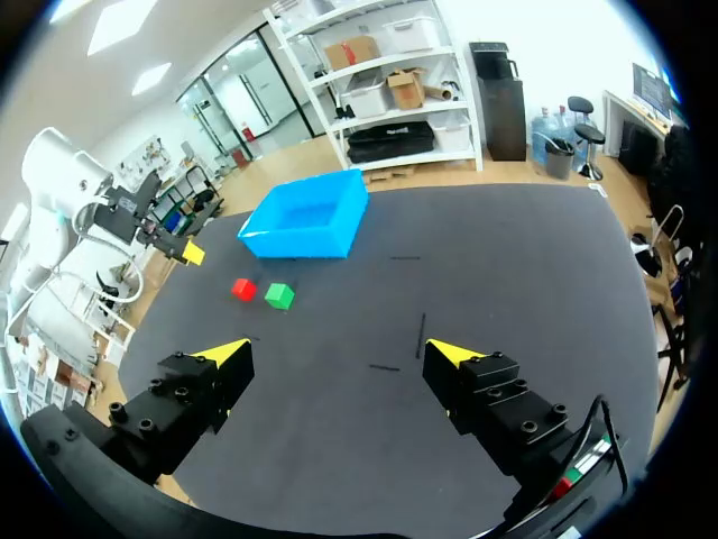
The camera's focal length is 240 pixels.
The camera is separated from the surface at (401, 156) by 1754 mm.
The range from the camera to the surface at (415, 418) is 200 mm.
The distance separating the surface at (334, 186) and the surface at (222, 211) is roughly 2939 mm.
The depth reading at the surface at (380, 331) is 285 mm.
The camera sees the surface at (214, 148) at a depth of 3747 mm.
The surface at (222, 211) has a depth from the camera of 2852 mm.
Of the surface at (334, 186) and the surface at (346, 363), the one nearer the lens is the surface at (346, 363).
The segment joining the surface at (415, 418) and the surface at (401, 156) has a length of 1890 mm.
